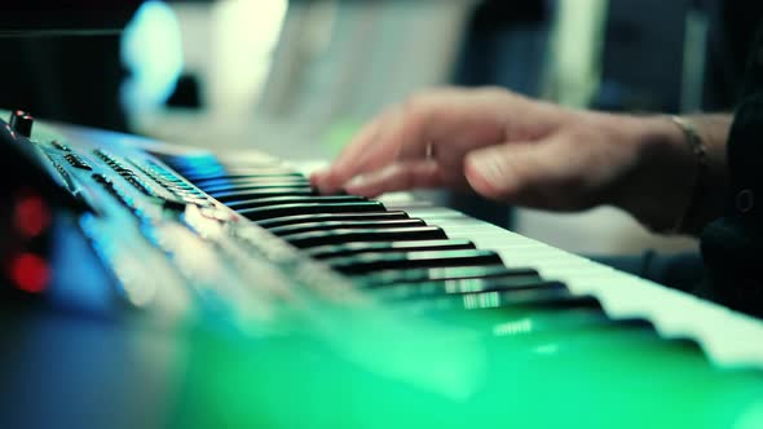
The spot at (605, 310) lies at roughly 41.6 centimetres from the camera.
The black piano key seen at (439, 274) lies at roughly 44.0 centimetres from the camera.
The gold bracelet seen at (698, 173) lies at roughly 67.2 centimetres from the camera.
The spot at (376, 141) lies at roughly 68.6 centimetres from the camera.
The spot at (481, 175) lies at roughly 56.6 centimetres from the camera.
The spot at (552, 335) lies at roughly 39.6 centimetres from the camera.
